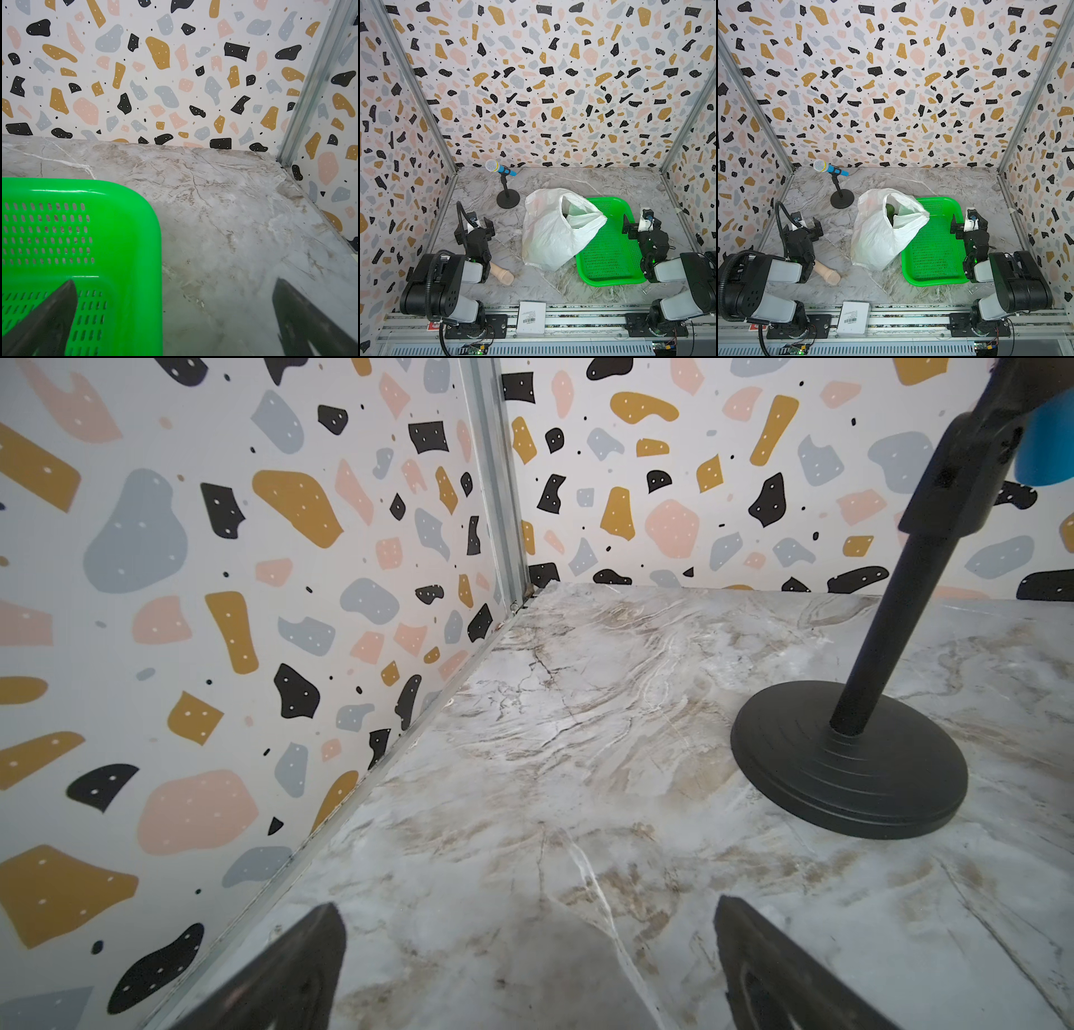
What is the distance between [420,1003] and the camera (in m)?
0.170

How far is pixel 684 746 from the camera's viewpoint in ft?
0.855

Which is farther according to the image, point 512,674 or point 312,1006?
point 512,674

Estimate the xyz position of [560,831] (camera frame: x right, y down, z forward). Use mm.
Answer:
(18, 68, 226)

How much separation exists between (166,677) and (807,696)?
40.1 cm

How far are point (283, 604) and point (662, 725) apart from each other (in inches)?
11.26

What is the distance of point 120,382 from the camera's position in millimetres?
190

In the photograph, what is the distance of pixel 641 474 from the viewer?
408 mm

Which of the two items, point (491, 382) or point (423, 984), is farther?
point (491, 382)

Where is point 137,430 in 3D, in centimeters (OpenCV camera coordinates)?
(-20.4, -13.6, 19.7)

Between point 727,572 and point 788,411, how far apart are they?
13.7 cm

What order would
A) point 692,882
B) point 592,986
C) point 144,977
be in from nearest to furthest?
point 592,986, point 692,882, point 144,977

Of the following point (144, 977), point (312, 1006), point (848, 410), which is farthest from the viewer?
point (848, 410)

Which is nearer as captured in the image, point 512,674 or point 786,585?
point 512,674

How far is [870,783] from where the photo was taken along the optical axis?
20.2cm

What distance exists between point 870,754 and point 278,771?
386 mm

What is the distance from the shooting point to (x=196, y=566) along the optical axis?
22.6cm

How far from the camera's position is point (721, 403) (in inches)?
13.76

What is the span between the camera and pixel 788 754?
0.224 metres

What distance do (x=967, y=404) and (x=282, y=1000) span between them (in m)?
0.523

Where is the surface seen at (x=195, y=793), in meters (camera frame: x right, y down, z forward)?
(-0.212, 0.050, 0.239)

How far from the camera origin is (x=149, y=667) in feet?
0.697

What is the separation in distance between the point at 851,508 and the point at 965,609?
125 millimetres
